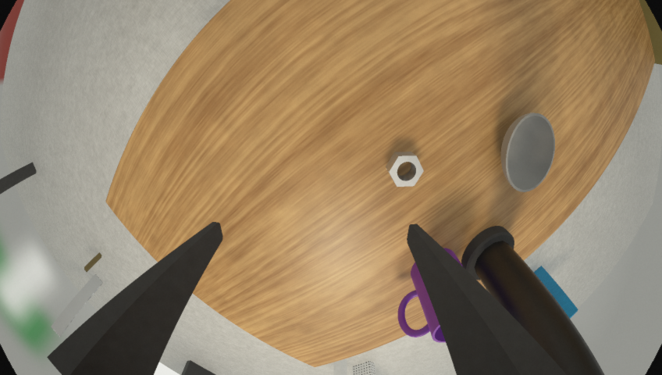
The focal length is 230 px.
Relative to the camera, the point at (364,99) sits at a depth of 0.207 m.
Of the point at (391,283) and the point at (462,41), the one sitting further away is the point at (391,283).
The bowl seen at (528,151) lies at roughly 0.216 m from the camera.
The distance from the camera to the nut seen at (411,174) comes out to 0.227 m.
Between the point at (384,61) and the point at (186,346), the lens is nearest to the point at (384,61).
